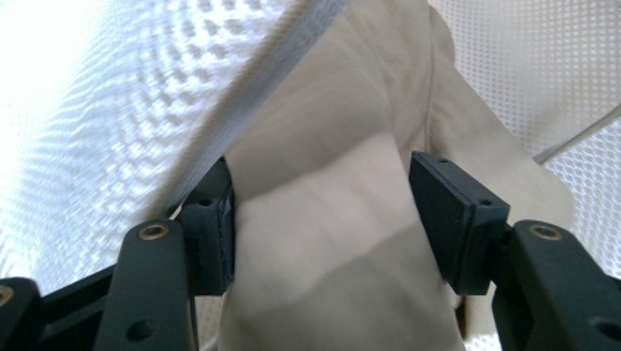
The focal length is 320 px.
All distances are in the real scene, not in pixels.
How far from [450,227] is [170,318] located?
62mm

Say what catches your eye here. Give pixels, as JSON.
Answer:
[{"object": "beige cloth", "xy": [328, 242]}]

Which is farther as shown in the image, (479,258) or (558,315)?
(479,258)

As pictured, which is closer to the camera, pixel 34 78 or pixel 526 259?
pixel 526 259

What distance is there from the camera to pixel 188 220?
0.070 metres

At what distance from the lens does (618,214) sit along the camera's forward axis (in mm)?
201

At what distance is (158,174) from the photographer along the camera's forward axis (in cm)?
7.3

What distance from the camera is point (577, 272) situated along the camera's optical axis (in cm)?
5.4

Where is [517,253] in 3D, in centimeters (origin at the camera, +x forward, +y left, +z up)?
(6.0, -4.0, -1.5)

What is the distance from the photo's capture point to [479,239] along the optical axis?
7.0 centimetres

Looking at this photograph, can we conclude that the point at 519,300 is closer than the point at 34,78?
Yes

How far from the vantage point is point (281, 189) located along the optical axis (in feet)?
0.295

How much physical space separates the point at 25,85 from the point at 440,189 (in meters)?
0.219

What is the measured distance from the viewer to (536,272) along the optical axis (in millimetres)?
54

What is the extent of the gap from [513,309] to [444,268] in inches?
0.72

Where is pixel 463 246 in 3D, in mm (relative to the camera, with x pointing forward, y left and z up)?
(72, -35, -16)

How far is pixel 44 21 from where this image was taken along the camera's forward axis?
7.06 inches

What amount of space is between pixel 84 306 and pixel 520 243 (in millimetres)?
84
